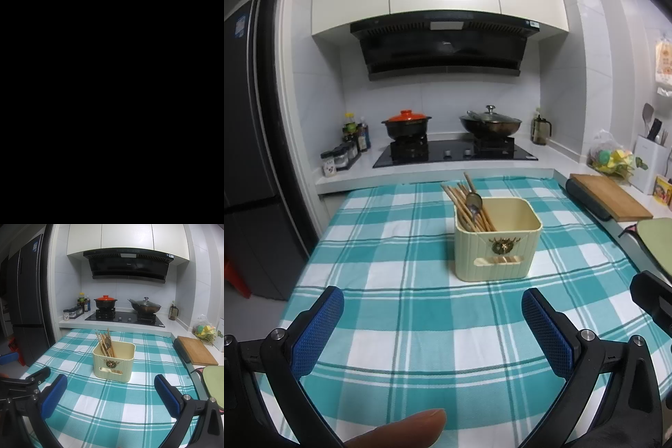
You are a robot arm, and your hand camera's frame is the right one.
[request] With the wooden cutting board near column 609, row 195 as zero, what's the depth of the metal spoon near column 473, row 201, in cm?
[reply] -14 cm
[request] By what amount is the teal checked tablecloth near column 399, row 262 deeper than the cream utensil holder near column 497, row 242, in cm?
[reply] 11 cm
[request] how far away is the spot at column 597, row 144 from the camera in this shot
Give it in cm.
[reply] 79 cm
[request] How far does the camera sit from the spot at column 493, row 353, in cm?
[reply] 29 cm
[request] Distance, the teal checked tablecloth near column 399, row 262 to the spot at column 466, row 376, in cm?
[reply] 29 cm
